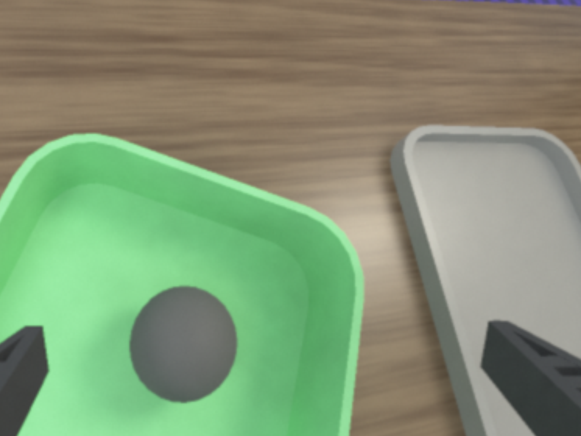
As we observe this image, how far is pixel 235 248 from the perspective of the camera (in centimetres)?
28.5

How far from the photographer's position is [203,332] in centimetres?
20.7

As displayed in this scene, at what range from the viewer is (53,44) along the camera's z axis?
0.279 meters

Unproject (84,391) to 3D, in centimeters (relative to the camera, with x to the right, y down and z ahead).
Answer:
(-11.2, 9.4, 22.7)

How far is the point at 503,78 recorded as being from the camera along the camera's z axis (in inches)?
17.53

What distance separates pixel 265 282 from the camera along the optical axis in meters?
0.286

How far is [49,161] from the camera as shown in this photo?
0.203 meters

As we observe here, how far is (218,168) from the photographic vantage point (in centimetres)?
30.0

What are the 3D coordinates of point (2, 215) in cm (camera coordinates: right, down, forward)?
(-13.5, 0.0, 18.1)

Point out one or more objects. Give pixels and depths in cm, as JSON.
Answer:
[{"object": "ball", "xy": [183, 344], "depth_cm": 20.1}, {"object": "bin", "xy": [92, 408], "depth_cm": 22.7}, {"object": "tray", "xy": [531, 277], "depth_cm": 37.0}]

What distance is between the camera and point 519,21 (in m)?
0.488
